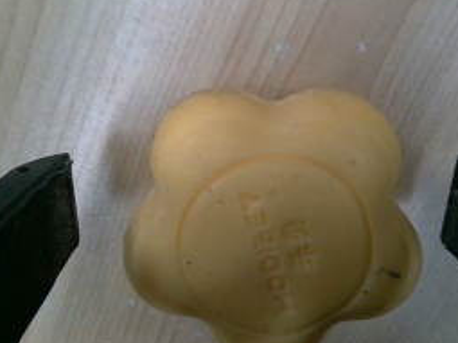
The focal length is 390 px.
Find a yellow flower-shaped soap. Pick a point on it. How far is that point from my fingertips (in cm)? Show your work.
Where the fingertips would meet: pixel (254, 170), depth ≈ 11.2 cm
Yellow flower-shaped soap: pixel (273, 246), depth ≈ 7.4 cm
Forward = object depth - fingertip depth = 7.4 - 11.2 = -3.8 cm
Right of the fingertips ≈ 0.1 cm
Down from the fingertips ≈ 1.4 cm
Straight-line distance = √(forward² + right² + down²) = √((-3.8)² + 0.1² + 1.4²) = 4.1 cm
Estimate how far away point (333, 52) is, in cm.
9.8
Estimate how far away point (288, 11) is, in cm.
9.6
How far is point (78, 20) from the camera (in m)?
0.10
